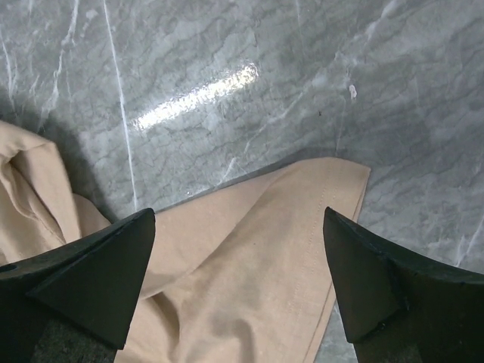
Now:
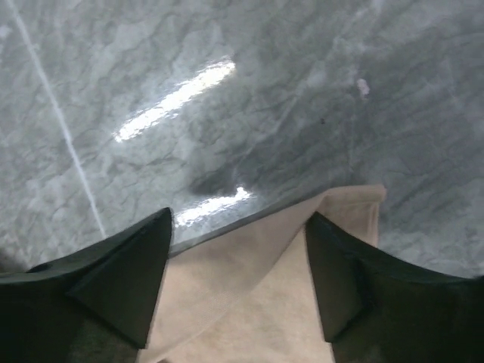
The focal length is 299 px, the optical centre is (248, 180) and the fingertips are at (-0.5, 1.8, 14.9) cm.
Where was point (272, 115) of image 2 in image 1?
[283, 104]
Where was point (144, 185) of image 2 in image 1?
[175, 147]
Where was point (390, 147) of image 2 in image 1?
[368, 140]
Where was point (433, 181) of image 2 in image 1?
[398, 171]
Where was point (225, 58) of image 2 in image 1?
[254, 56]
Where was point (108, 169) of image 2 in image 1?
[148, 131]
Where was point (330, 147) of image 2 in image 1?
[323, 135]
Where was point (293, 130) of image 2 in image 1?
[297, 117]
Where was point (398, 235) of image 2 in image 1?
[367, 213]
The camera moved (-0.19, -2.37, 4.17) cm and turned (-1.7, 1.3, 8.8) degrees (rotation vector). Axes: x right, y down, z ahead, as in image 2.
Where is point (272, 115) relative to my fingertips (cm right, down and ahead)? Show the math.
Same point in image 1: (283, 104)
Lens distortion: small
Without the rotation = (283, 104) rotated by (1.7, -1.3, -8.8) degrees = (264, 91)
Shift in y = 91 − 115 = -24 px
Pixels from centre = 91 − 180 = -89 px
Depth = (focal length × move down − pixels from centre × move ahead) ÷ shift = (299 × (-2.37) − (-89) × 4.17) ÷ (-24) = (-708.63 − (-371.13)) ÷ (-24) = -337.5 ÷ (-24) = 14.1 cm
Right of the camera = (x − centre x) × depth ÷ focal length = (272 − 248) × 14.1 ÷ 299 = 1.1 cm
Down from the camera = (y − centre y) × depth ÷ focal length = (115 − 180) × 14.1 ÷ 299 = -3.1 cm
Offset = (right, down, depth) − fingertips = (1.1, -3.1, 14.1) − (-0.5, 1.8, 14.9) = (1.6, -4.9, -0.8) cm
If I closed now, would that point be between the fingertips? no
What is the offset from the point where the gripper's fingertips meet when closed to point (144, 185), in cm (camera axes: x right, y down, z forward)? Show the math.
Same point in image 1: (175, 147)
Lens distortion: small
Without the rotation = (175, 147) rotated by (1.7, -1.3, -8.8) degrees = (163, 150)
Shift in y = 150 − 185 = -35 px
Pixels from centre = 150 − 180 = -30 px
Depth = (focal length × move down − pixels from centre × move ahead) ÷ shift = (299 × (-2.37) − (-30) × 4.17) ÷ (-35) = (-708.63 − (-125.1)) ÷ (-35) = -583.53 ÷ (-35) = 16.7 cm
Right of the camera = (x − centre x) × depth ÷ focal length = (144 − 248) × 16.7 ÷ 299 = -5.8 cm
Down from the camera = (y − centre y) × depth ÷ focal length = (185 − 180) × 16.7 ÷ 299 = 0.3 cm
Offset = (right, down, depth) − fingertips = (-5.8, 0.3, 16.7) − (-0.5, 1.8, 14.9) = (-5.3, -1.5, 1.8) cm
If I closed now, would that point be between the fingertips? no
